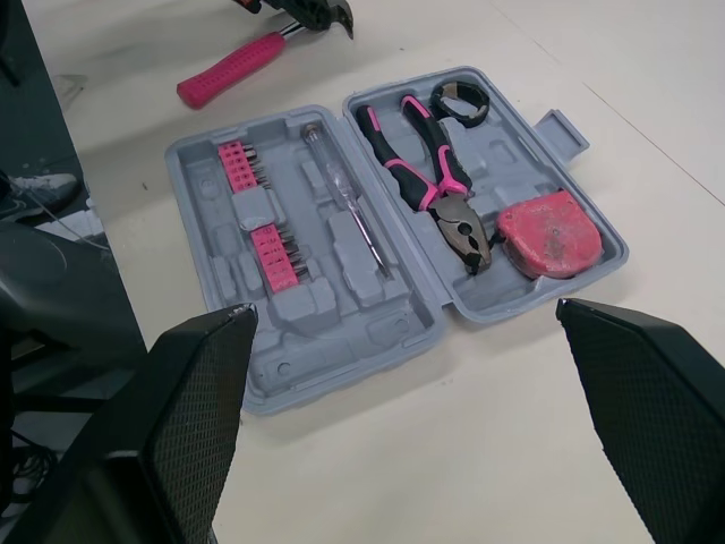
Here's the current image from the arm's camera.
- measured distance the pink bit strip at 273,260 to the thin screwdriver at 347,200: 66 mm
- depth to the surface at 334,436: 237 mm
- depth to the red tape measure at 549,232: 282 mm
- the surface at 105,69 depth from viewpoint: 386 mm
